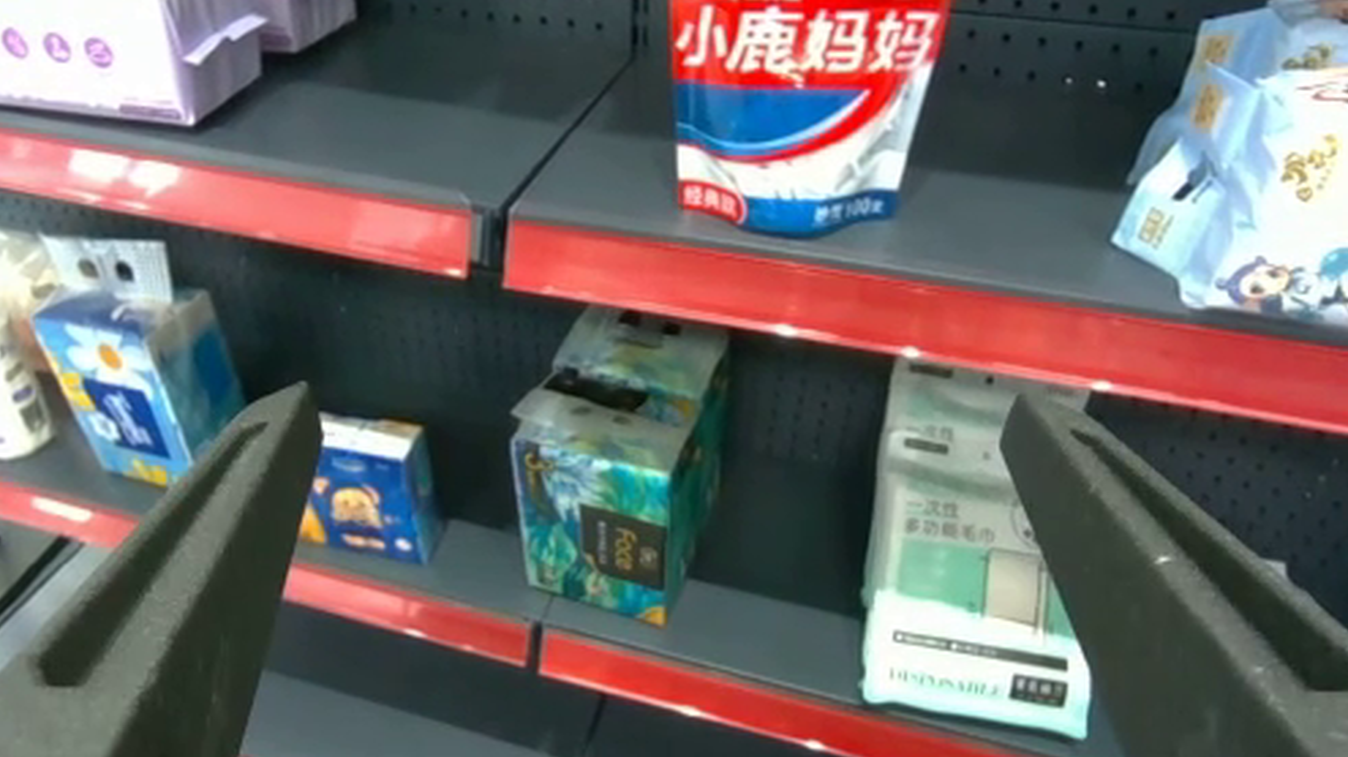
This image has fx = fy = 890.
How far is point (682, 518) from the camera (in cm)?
72.5
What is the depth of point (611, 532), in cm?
70.3
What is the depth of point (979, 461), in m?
0.747
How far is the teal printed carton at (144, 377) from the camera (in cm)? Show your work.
Real span ~ 14.4 cm
Edge pixels: (74, 408), (224, 344)
Span in the image = sqrt((224 - 74)**2 + (408 - 344)**2) = 163 px
Depth = focal length * real span / span in the image = 890 * 14.4 / 163 = 78.6 cm
